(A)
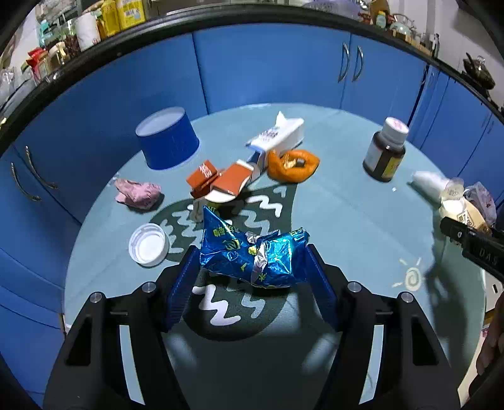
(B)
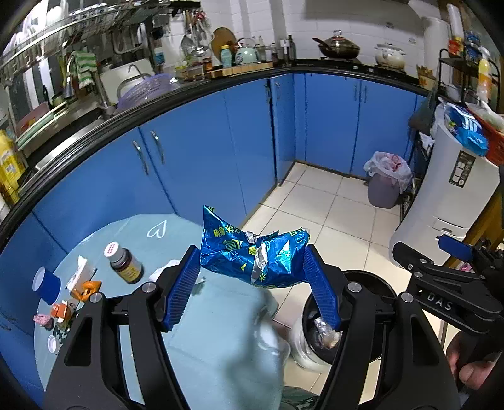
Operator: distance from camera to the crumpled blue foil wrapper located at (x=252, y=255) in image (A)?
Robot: Its depth is about 0.110m.
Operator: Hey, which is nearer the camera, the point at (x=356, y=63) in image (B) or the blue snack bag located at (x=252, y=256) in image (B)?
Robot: The nearer one is the blue snack bag located at (x=252, y=256) in image (B).
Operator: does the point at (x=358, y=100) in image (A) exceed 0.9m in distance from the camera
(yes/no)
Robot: no
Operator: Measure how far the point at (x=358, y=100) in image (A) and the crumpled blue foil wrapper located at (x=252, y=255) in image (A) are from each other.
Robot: Close to 0.606m.
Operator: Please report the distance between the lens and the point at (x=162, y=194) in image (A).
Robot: 0.203m or so.
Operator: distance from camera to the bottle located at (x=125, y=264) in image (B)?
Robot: Looks like 0.238m.
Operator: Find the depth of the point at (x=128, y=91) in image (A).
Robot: The point at (x=128, y=91) in image (A) sits about 0.215m away.
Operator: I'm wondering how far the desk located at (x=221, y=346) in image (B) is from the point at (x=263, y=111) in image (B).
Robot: 1.005m or so.
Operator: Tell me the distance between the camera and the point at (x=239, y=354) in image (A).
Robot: That's 0.108m.
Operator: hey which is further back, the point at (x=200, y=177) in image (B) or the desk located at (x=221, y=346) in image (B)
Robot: That would be the point at (x=200, y=177) in image (B).
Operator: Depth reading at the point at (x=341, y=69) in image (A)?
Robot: Approximately 0.363m.
